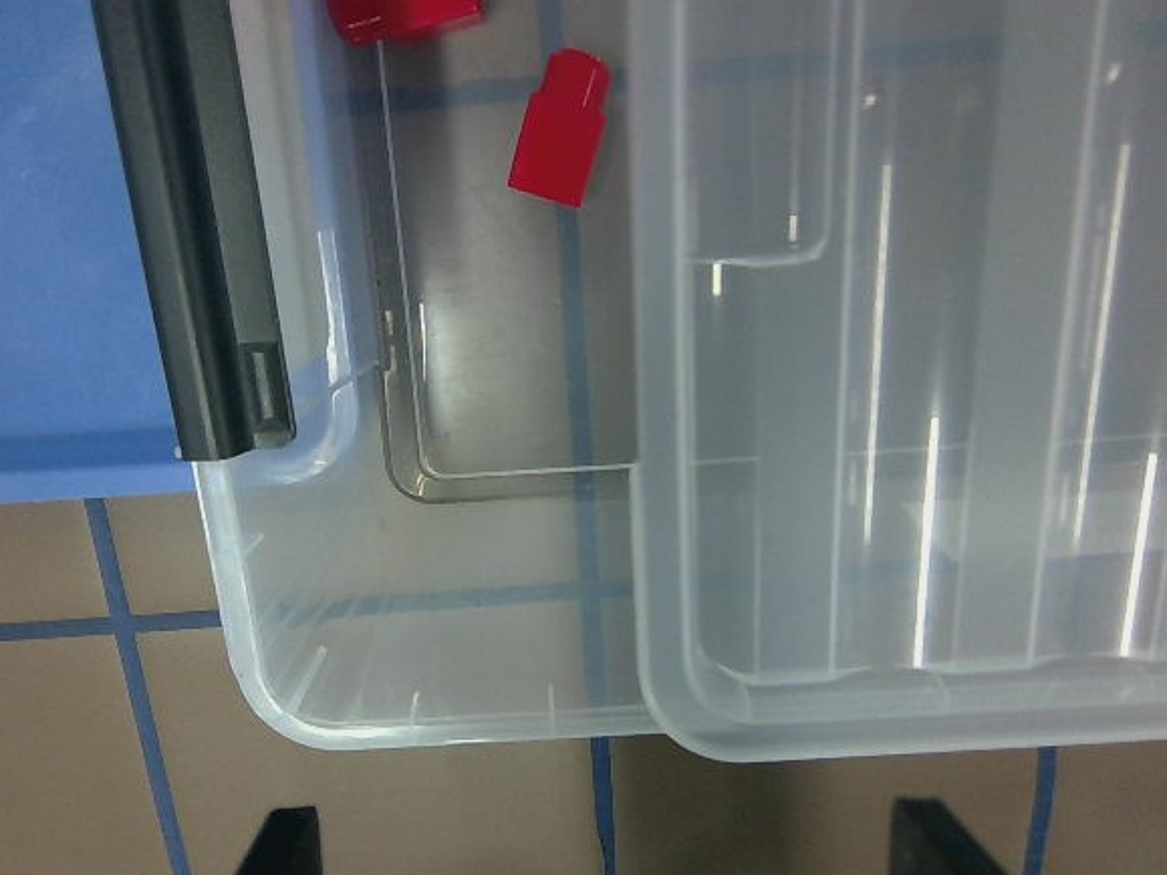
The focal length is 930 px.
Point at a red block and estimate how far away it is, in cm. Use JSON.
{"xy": [565, 121], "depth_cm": 36.5}
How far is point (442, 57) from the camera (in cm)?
39.2
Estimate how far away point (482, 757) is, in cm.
50.0
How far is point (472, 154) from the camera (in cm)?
40.4
